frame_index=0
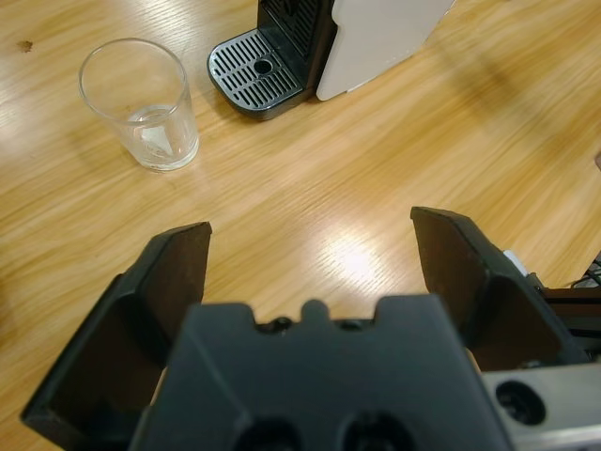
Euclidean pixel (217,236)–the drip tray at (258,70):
6.9 inches
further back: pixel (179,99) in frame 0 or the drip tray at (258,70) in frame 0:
The drip tray at (258,70) in frame 0
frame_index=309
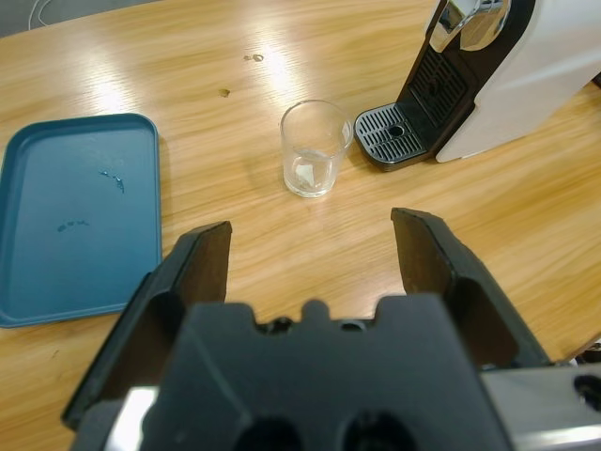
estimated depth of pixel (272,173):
13.7 inches
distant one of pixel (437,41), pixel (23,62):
Pixel (23,62)
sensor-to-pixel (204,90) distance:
14.9 inches
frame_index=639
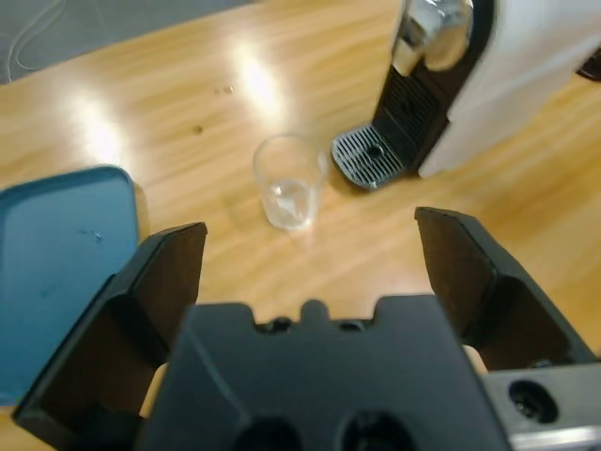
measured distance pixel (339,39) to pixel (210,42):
8.1 inches
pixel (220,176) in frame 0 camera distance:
11.1 inches
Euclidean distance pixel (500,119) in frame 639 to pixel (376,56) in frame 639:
9.1 inches
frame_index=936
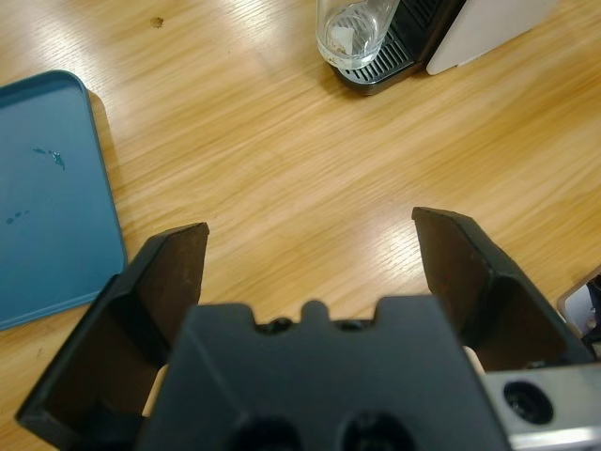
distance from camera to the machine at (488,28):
10.5 inches
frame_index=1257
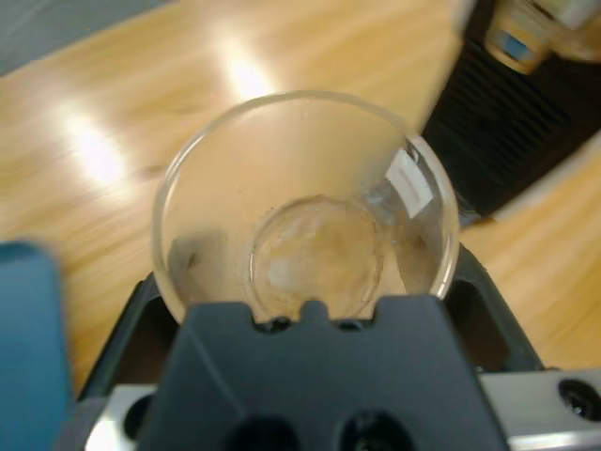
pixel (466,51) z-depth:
6.1 inches
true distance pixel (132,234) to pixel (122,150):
3.5 inches
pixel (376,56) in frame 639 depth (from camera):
17.5 inches
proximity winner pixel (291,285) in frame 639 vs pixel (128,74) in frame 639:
Pixel (291,285) in frame 639
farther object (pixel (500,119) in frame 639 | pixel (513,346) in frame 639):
Pixel (500,119) in frame 639
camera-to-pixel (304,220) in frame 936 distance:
11.0 inches
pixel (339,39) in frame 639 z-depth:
17.9 inches
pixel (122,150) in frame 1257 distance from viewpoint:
10.3 inches
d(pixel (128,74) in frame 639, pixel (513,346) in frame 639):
20.9 inches
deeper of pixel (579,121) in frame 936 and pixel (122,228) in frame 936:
Pixel (579,121) in frame 936
